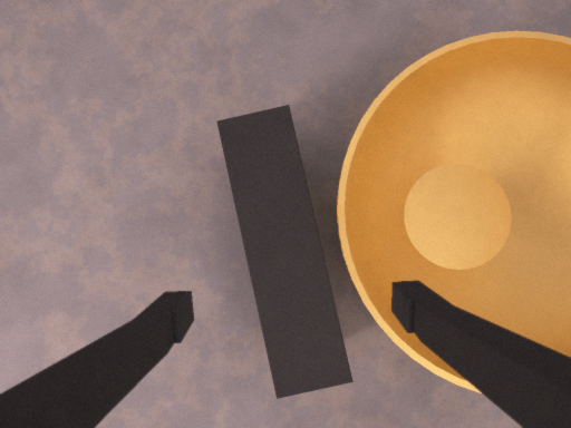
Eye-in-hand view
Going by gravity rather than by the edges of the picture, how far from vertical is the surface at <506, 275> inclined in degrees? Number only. 58
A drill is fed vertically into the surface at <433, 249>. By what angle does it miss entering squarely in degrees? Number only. 0
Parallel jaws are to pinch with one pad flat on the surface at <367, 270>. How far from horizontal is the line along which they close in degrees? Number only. 35
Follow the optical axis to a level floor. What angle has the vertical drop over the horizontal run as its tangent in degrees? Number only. 86
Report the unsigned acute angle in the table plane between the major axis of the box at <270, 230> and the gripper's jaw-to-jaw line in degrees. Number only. 80
